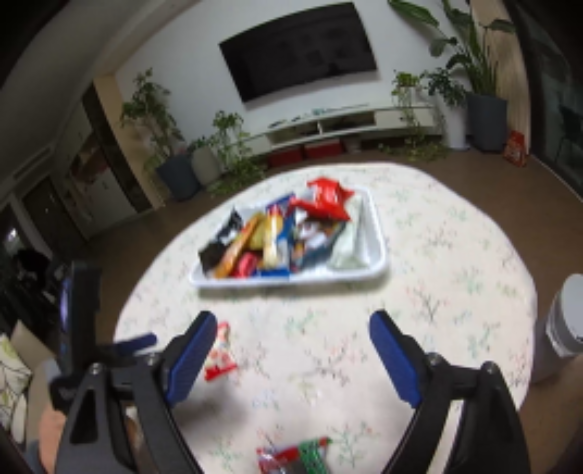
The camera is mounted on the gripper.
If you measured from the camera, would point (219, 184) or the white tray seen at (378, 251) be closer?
The white tray seen at (378, 251).

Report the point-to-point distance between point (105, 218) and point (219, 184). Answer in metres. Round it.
2.7 m.

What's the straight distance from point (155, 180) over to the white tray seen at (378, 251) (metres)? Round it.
3.1 m.

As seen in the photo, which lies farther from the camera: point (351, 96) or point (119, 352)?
Point (351, 96).

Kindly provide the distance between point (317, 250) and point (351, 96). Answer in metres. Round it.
2.2 m.

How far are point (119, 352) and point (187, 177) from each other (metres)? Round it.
2.6 m.

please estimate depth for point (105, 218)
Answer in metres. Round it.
2.9 m.

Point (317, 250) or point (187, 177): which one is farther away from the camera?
Point (187, 177).

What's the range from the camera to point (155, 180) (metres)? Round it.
2.4 m.

